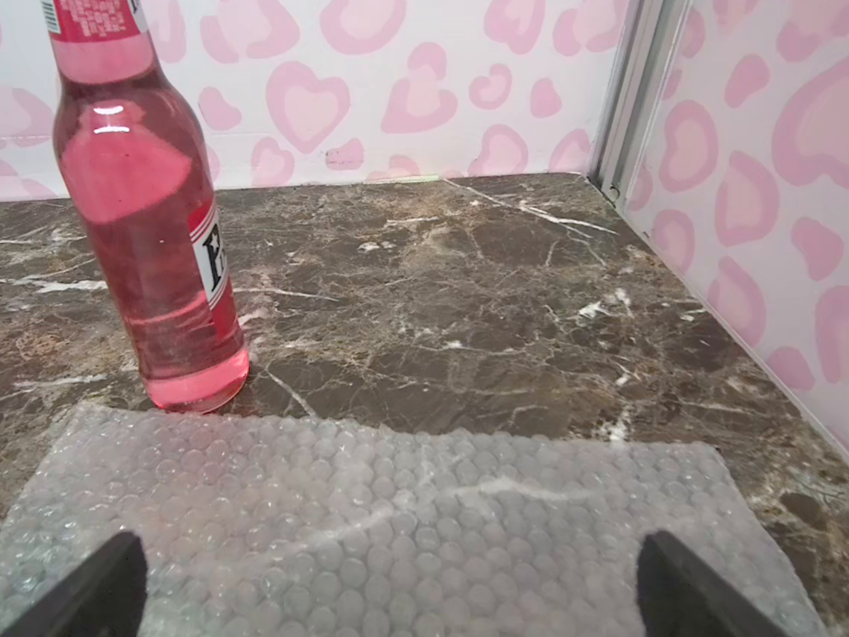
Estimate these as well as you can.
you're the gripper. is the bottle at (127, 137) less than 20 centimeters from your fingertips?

yes

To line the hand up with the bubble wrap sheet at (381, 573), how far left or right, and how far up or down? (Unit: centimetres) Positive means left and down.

+0.4, +9.5

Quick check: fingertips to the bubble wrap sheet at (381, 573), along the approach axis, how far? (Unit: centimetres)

6.3

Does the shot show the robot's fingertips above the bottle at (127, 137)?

no

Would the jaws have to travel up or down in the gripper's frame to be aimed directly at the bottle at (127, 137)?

up

